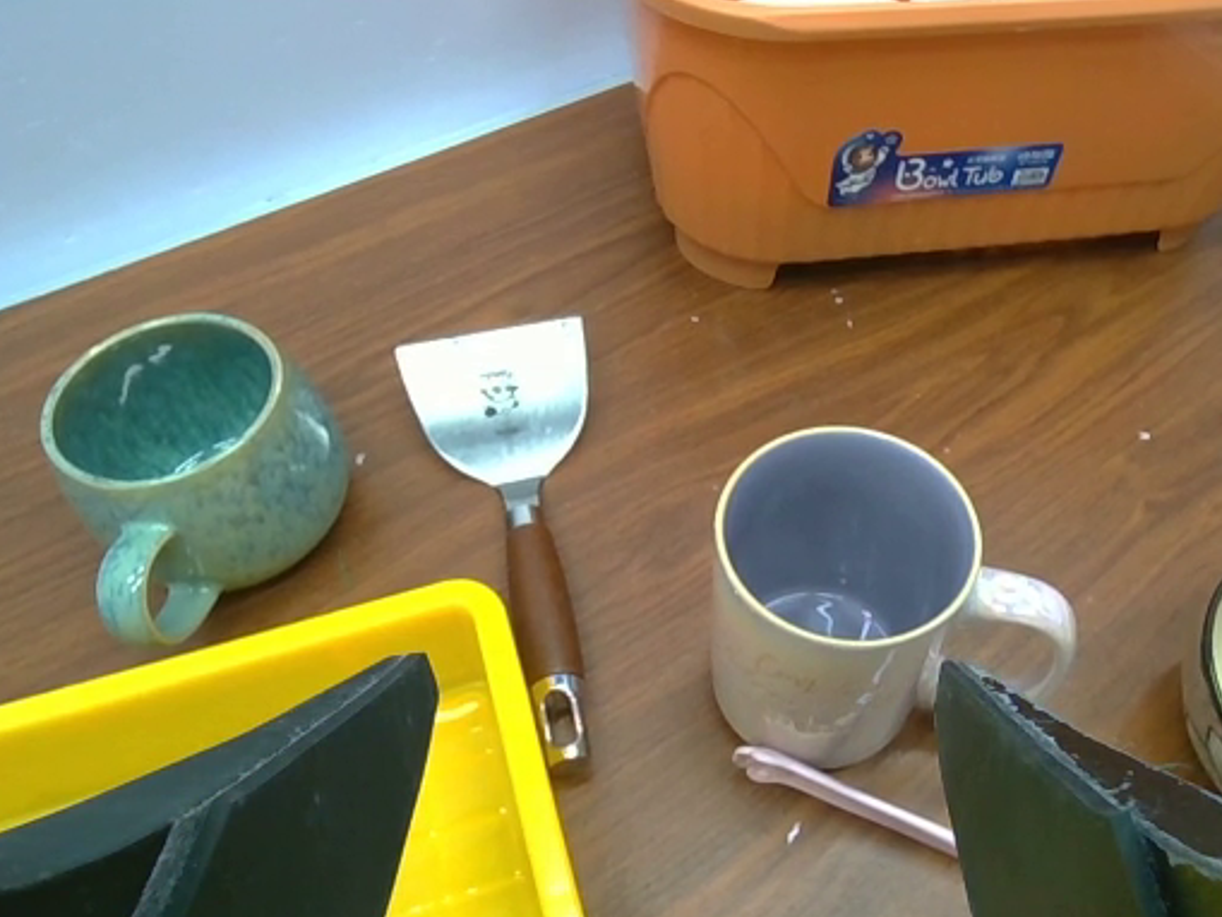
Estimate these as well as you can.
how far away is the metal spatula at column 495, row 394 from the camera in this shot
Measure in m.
around 0.454 meters
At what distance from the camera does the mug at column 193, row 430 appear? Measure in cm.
around 42.7 centimeters
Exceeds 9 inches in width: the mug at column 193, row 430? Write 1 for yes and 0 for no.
0
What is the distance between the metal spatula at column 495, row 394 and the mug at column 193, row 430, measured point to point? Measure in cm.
around 13.7 centimeters
